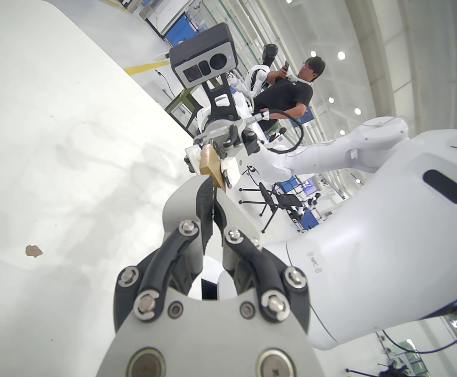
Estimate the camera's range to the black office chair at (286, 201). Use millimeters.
It's about 3096mm away.
